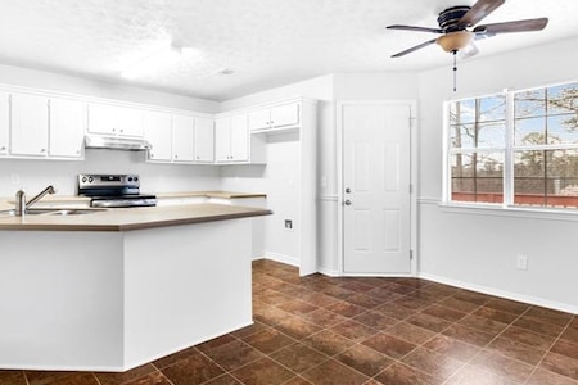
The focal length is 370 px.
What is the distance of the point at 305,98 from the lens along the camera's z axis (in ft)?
14.9

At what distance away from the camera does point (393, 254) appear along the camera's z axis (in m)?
4.60

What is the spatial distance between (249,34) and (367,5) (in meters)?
1.09

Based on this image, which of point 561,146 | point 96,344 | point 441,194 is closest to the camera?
point 96,344

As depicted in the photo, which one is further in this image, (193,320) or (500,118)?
(500,118)

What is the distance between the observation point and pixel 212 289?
2.83 metres

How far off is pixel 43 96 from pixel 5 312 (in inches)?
116

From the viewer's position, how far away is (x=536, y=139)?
3777 mm

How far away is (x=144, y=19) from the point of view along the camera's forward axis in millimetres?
2889

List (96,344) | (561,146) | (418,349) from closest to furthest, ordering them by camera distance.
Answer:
(96,344) → (418,349) → (561,146)

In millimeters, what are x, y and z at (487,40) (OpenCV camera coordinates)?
(1849, -1434, 3479)

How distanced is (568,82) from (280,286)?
11.4 feet

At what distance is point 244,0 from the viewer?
2.62m

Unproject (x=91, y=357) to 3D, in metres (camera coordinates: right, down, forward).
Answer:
(-1.25, 1.04, 2.32)

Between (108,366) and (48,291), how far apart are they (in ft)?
1.98

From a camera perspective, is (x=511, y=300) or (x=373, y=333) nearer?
(x=373, y=333)

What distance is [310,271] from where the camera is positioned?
183 inches

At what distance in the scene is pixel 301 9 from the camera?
9.15 feet

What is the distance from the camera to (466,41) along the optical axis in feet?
8.74

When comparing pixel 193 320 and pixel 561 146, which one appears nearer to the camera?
pixel 193 320

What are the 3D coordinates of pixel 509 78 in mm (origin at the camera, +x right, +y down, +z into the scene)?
(2243, -1172, 3829)

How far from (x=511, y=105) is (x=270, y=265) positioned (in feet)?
11.3

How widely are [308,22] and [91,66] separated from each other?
2.68 m
